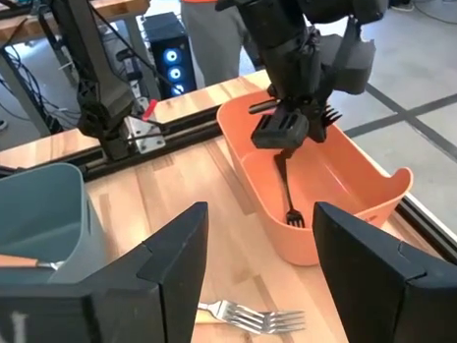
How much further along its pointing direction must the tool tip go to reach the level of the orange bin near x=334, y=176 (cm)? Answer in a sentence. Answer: Projected onto the approach axis, the distance from the fingertips to the orange bin near x=334, y=176 comes to 39.6 cm.
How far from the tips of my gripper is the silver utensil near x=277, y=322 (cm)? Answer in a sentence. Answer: Measured at the fingertips, my distance to the silver utensil near x=277, y=322 is 32.5 cm.
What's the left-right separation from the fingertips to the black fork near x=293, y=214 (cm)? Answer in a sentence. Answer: Taken left-right from the claw, the black fork near x=293, y=214 is located 7.2 cm to the right.
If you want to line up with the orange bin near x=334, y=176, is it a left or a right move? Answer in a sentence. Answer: To line up with the orange bin near x=334, y=176, the gripper must shift right.
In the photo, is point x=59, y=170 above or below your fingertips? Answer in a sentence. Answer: Point x=59, y=170 appears above the fingertips in the photo.
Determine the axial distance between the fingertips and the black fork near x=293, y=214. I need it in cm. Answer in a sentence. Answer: Depth-wise, along the approach, the black fork near x=293, y=214 lies in front of the fingers by 33.1 cm.
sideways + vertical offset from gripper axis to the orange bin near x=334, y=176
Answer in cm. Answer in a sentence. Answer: Move the gripper 14.9 cm to the right and 15.1 cm down.
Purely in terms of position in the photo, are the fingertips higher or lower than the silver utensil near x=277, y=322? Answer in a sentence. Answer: In the photo, the fingertips appear higher than the silver utensil near x=277, y=322.
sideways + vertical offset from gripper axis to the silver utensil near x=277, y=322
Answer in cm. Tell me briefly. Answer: You'd move 3.7 cm to the right and 25.7 cm down.
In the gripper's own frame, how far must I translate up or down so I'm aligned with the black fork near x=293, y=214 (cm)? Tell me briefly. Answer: Go 18.6 cm down.
